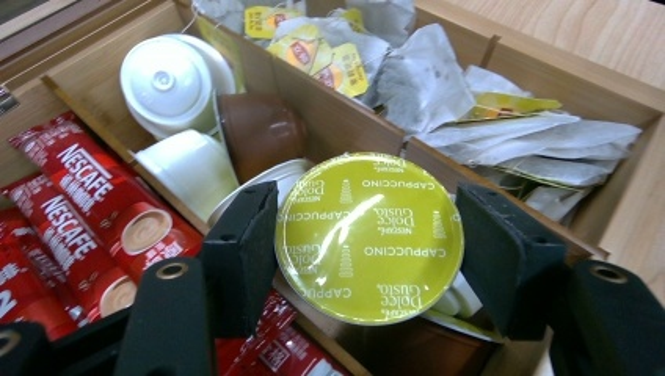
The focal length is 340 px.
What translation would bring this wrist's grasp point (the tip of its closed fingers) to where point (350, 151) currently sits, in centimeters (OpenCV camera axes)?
(-0.2, -2.3, 3.4)

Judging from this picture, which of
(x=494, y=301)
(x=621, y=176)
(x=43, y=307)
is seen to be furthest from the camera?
(x=621, y=176)

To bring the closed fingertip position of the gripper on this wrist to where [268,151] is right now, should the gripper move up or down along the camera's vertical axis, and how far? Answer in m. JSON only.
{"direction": "up", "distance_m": 0.023}

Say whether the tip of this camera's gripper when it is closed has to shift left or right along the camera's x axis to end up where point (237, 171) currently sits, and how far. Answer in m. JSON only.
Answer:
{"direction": "left", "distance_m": 0.048}

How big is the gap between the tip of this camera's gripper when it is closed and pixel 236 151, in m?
0.058

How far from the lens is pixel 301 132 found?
151 millimetres

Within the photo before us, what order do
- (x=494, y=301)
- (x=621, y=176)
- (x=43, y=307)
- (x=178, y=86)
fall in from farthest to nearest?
(x=178, y=86) → (x=621, y=176) → (x=43, y=307) → (x=494, y=301)

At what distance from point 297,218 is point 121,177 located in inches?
2.87

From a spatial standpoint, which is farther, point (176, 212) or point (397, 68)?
point (397, 68)

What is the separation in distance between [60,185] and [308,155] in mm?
100

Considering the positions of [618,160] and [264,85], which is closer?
[618,160]

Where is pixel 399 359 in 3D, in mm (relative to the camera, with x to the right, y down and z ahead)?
(21, 54, 106)

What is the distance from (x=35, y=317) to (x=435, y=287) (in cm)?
10.8

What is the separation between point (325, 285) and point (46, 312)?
8.1cm

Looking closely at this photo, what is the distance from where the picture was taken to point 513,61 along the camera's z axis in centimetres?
14.6

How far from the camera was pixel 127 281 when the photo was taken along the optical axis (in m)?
0.101

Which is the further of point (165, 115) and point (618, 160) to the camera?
point (165, 115)

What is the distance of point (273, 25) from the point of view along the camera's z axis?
0.589 feet

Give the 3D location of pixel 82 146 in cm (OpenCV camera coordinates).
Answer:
(-9.9, -1.7, 13.4)

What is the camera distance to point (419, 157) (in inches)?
4.92

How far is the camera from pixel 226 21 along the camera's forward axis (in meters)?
0.177

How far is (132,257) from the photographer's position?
0.099 m

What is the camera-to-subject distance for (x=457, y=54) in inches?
6.27

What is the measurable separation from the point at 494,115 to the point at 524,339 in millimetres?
89

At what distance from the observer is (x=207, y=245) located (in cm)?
6.5

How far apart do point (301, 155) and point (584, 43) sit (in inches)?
9.61

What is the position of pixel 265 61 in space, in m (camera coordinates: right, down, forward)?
(-0.030, -0.057, 0.152)
